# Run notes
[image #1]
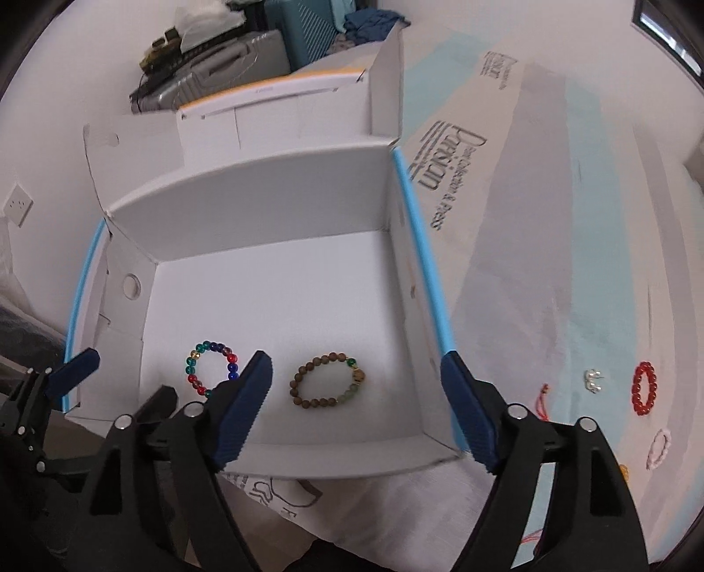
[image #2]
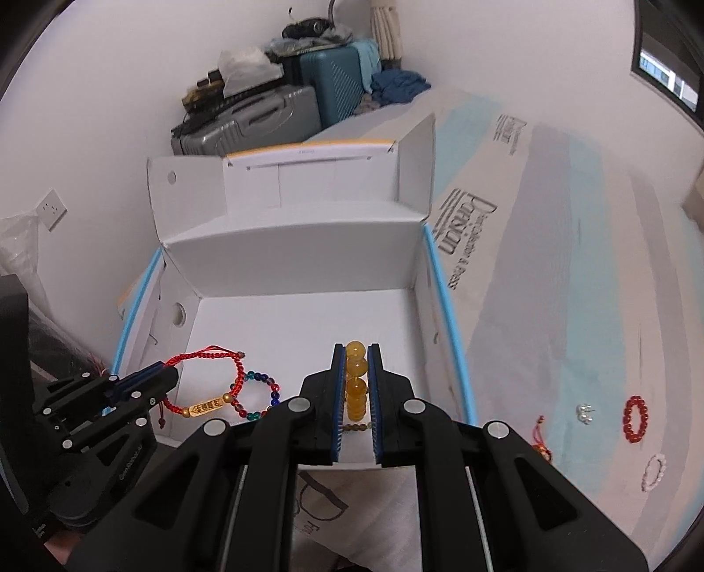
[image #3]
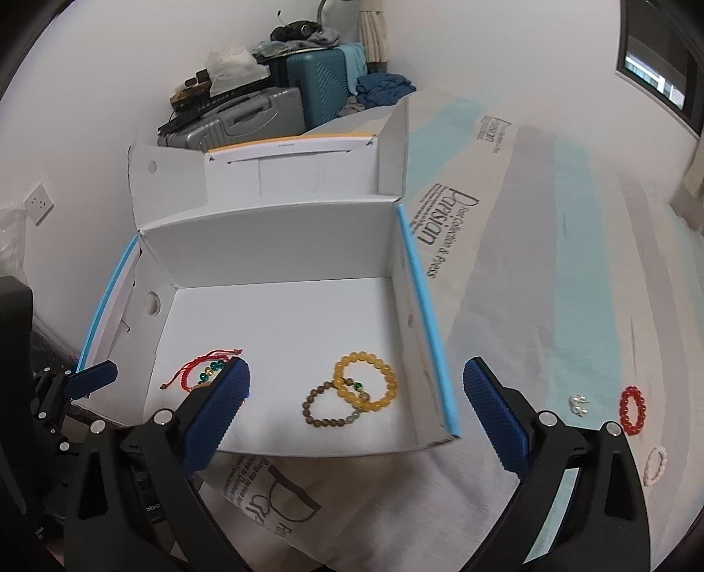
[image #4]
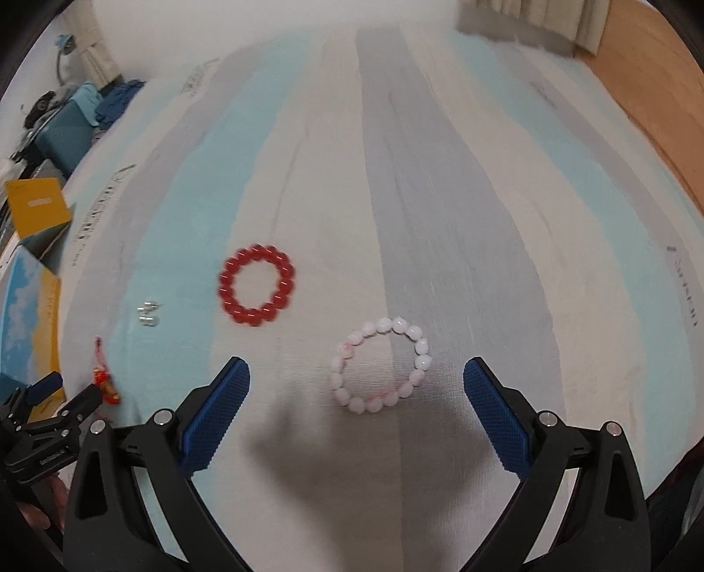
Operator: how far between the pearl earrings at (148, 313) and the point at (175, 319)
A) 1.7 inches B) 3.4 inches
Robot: A
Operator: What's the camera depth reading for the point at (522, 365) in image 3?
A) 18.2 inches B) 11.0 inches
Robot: B
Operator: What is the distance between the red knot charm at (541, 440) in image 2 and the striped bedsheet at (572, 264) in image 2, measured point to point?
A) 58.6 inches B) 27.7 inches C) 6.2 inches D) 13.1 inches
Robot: D
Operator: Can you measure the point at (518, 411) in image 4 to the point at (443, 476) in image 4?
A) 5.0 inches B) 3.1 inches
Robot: A
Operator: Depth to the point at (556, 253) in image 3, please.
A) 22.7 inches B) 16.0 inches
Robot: B
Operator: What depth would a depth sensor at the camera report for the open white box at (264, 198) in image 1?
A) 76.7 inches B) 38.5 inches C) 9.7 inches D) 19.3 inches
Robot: C
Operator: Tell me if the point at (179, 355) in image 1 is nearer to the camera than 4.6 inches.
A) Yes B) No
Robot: B
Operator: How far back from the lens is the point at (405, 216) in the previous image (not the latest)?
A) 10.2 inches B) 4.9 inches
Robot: A
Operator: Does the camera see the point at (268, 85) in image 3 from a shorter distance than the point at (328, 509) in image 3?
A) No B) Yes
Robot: A
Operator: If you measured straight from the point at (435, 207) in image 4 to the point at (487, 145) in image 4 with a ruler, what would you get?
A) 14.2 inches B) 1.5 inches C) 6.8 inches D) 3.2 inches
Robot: C
